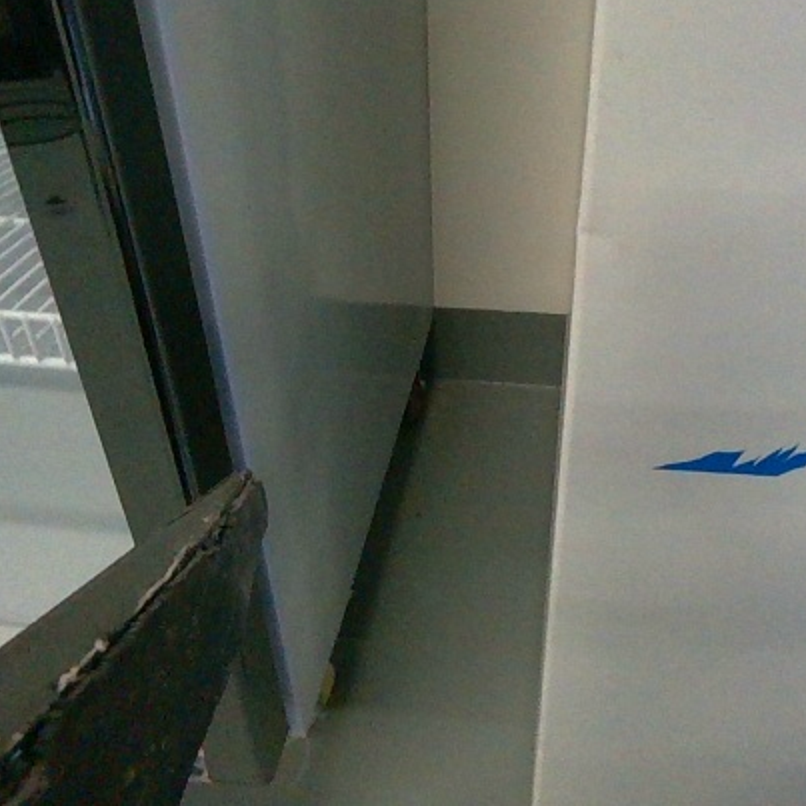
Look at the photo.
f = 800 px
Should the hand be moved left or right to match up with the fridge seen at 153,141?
Left
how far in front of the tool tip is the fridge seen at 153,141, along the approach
0.20 m
